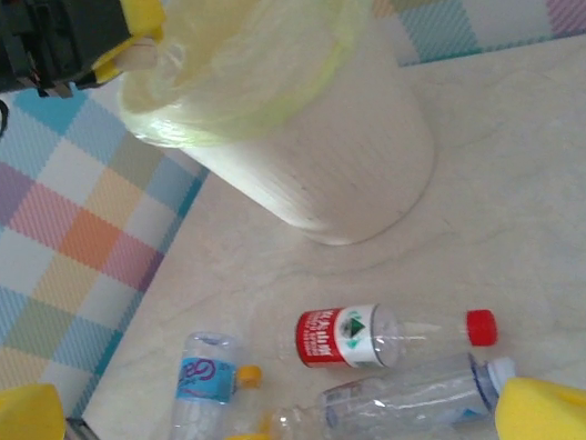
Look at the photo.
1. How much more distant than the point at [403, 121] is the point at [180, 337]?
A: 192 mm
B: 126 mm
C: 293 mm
A
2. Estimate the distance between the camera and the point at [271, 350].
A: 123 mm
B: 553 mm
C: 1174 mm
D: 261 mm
B
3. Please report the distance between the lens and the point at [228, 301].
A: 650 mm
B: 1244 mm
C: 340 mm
A
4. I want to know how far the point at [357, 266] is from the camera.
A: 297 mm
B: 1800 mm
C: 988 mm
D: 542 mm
D
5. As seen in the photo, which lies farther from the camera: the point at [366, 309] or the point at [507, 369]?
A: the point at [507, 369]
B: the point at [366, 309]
B
